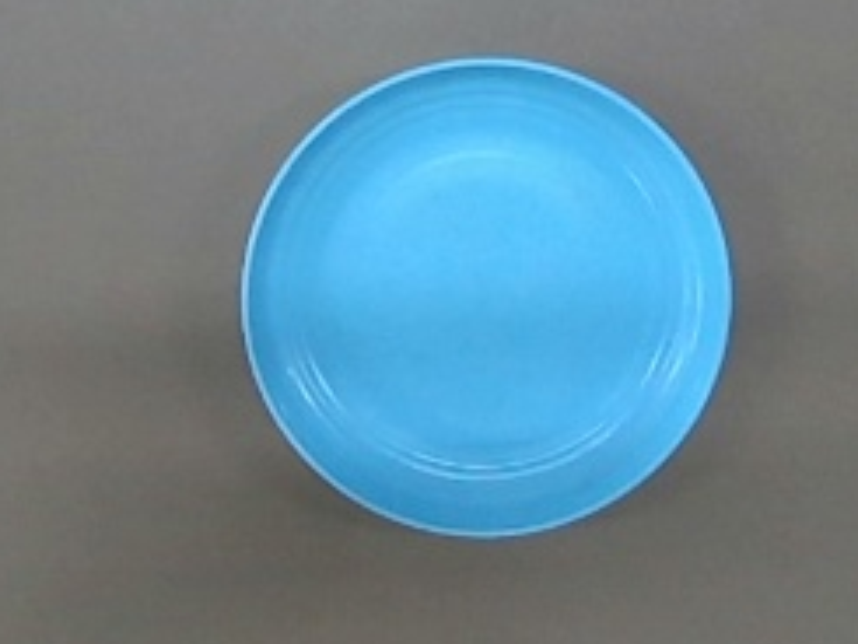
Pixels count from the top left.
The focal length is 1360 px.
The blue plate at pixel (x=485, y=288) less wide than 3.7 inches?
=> no
